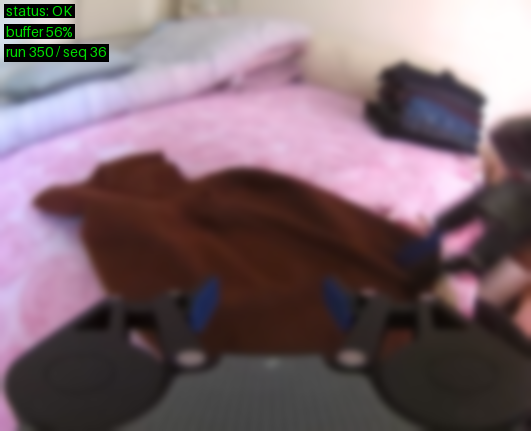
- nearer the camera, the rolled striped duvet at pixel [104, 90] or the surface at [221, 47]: the rolled striped duvet at pixel [104, 90]
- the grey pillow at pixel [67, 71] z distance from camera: 0.492 m
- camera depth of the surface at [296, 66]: 1.072 m
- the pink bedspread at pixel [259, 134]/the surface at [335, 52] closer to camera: the pink bedspread at pixel [259, 134]
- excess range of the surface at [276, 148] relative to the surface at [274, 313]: 0.321 m
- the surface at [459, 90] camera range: 0.572 m
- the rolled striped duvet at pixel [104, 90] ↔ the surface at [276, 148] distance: 0.465 m
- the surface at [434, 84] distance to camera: 0.570 m
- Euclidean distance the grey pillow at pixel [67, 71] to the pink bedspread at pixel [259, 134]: 0.536 m
